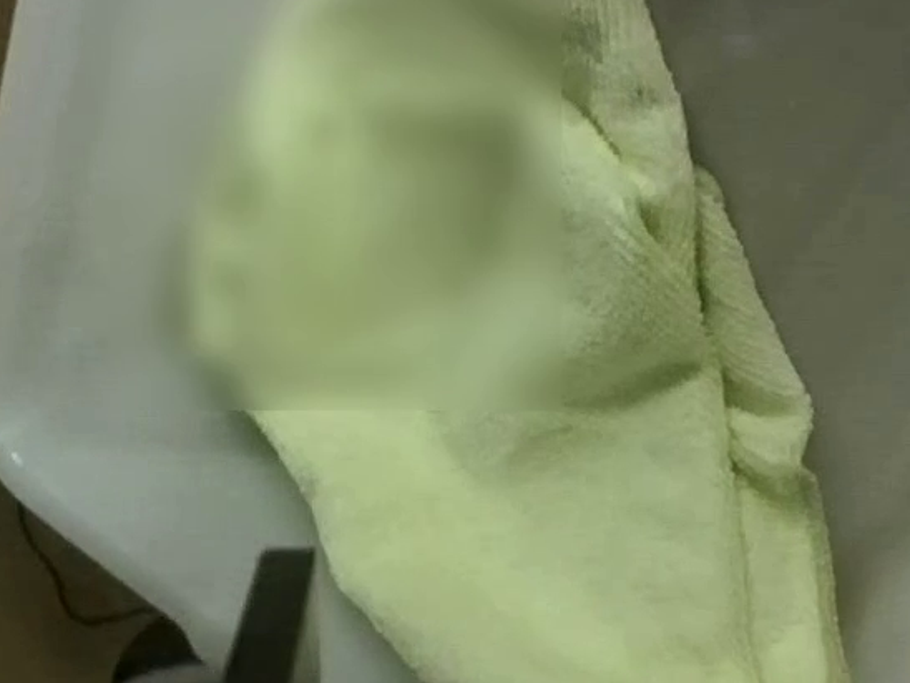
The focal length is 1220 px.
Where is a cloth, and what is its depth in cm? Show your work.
Location: (484, 326)
Edges: (295, 478), (756, 291)
Span in the image = √((756 − 295)² + (478 − 291)²) = 497 px
Physical span ≈ 14.1 cm
Depth = focal length × physical span / span in the image = 1220 × 14.1 / 497 = 34.6 cm
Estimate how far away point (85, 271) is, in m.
0.333
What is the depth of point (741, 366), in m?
0.316
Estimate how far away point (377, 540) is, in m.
0.340
